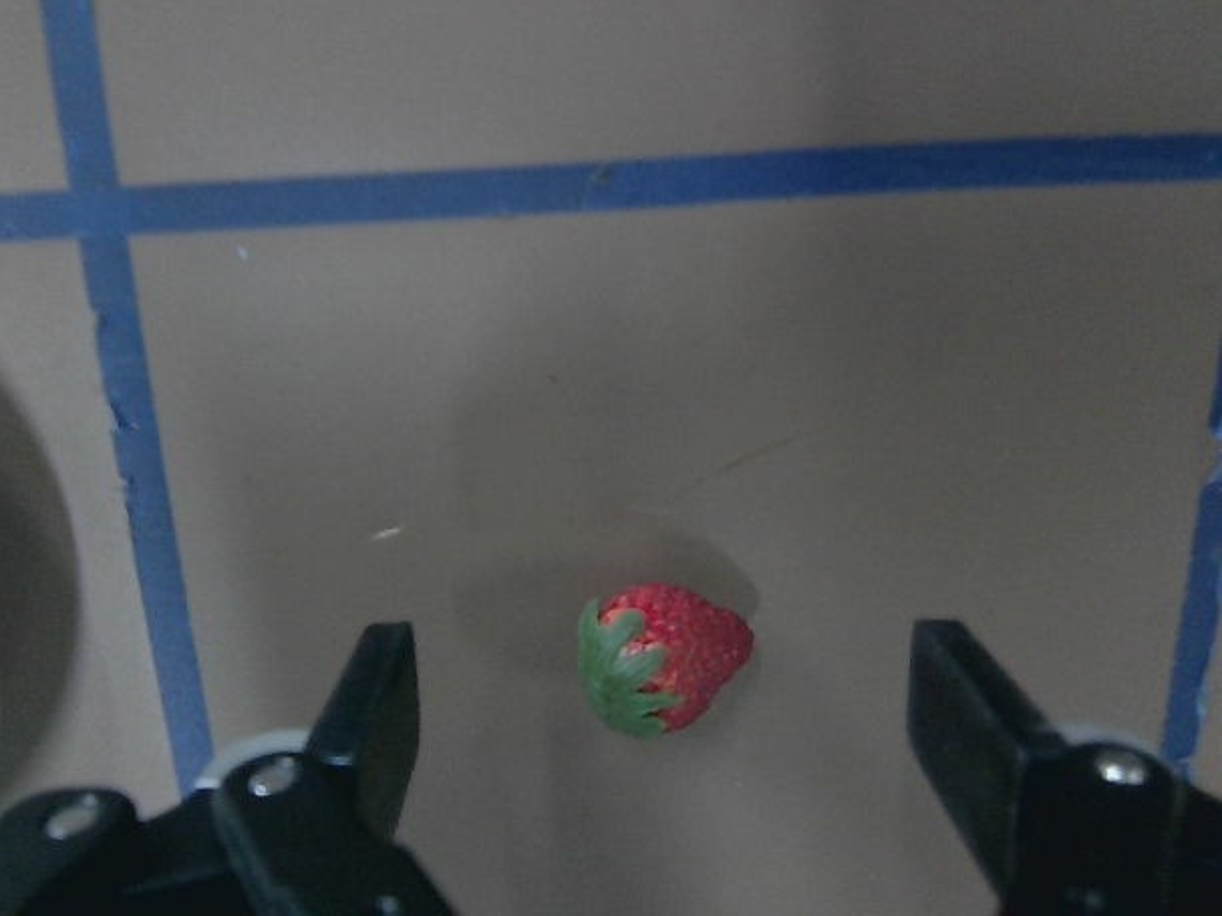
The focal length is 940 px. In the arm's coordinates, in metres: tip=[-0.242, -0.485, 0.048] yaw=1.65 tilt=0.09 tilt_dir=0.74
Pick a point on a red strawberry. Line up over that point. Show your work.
Red strawberry: pixel (661, 649)
Where the gripper would land: (637, 538)
Offset right in the image ~ 0.004 m
Offset up in the image ~ -0.016 m
Image right, in the arm's axes = (cos(yaw), sin(yaw)) = (cos(1.65), sin(1.65)) = (-0.079, 0.997)
Image up, in the arm's axes = (-sin(yaw), cos(yaw)) = (-0.997, -0.079)
Move = offset right * image right + offset up * image up = 0.004 * (-0.079, 0.997) + (-0.016) * (-0.997, -0.079) = (0.016, 0.005) m
New position = tip + move = (-0.242, -0.485) + (0.016, 0.005) = (-0.226, -0.480) m
Distance to move = sqrt(0.016**2 + 0.005**2) = 0.017 m
Already lined up (within 0.02 m)? 0.017 < 0.02, so yes
